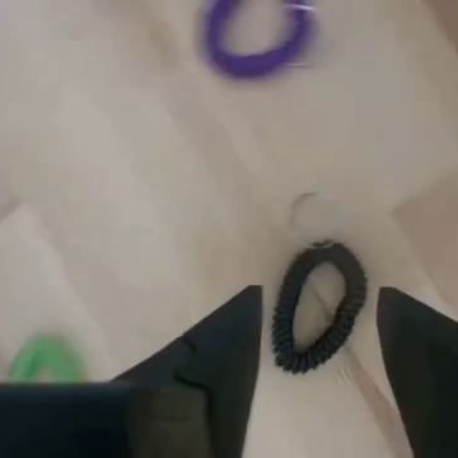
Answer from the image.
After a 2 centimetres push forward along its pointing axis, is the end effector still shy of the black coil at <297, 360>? Yes.
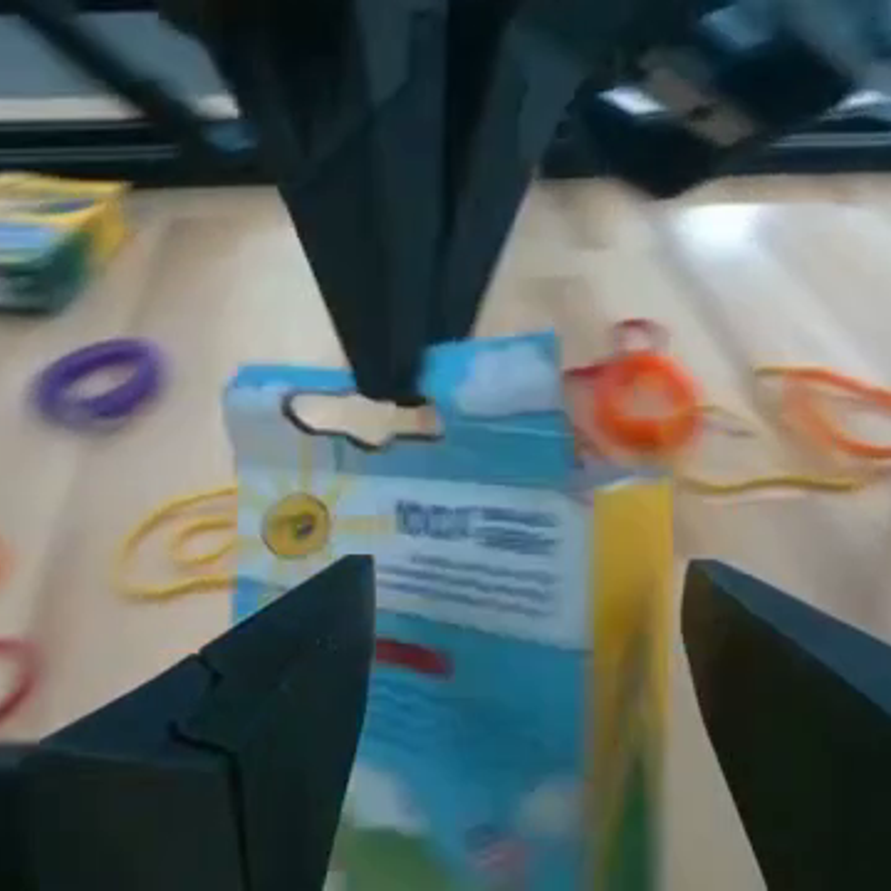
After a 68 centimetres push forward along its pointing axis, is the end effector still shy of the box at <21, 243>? No.
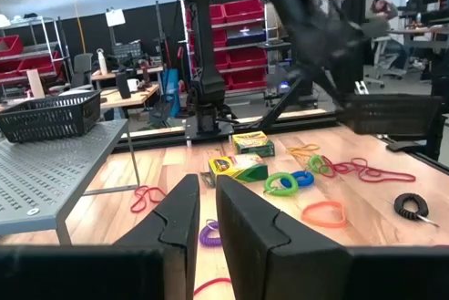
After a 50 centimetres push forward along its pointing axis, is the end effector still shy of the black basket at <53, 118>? No.
